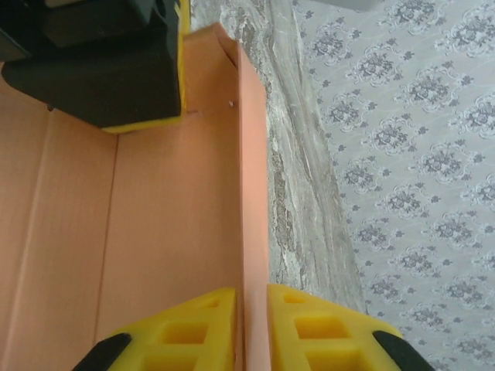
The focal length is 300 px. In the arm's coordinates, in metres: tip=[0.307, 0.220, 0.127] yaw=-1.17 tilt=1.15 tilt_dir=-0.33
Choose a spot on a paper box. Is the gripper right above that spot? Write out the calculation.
Paper box: at (124, 226)
Going straight down, the gripper lands at: (249, 300)
Gap right in the picture ≈ 0.005 m (as if seen from straight overhead; perspective puts the point's pixel left of the landing spot)
Gap up in the picture ≈ 0.033 m
Picture right, in the arm's axes = (cos(yaw), sin(yaw)) = (cos(-1.17), sin(-1.17)) = (0.390, -0.921)
Picture up, in the arm's axes = (-sin(yaw), cos(yaw)) = (0.921, 0.390)
Move = gap right · picture right + gap up · picture up = 0.005 · (0.390, -0.921) + 0.033 · (0.921, 0.390) = (0.032, 0.008) m
Target = tip + move = (0.307, 0.220) + (0.032, 0.008) = (0.339, 0.228) m
Length of the move = √(0.032² + 0.008²) = 0.033 m
Lined up (within 0.02 m)? 0.033 ≥ 0.02, so no
